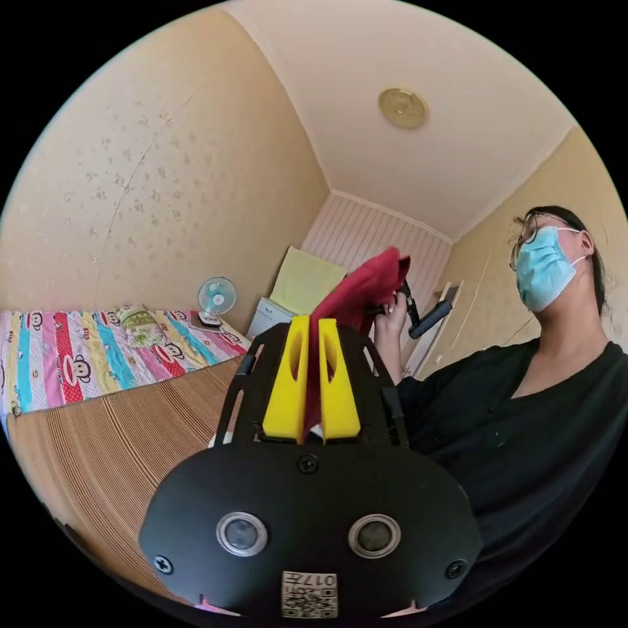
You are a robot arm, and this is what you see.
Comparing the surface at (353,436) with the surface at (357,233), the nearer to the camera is the surface at (353,436).
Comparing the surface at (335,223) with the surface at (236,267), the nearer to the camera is the surface at (236,267).
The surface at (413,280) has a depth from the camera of 2.25 metres.
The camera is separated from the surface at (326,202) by 2.48 metres.
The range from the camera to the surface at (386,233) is 2.31 metres.
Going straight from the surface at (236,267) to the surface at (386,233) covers 2.01 metres.
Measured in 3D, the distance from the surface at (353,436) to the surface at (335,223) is 2.85 metres.
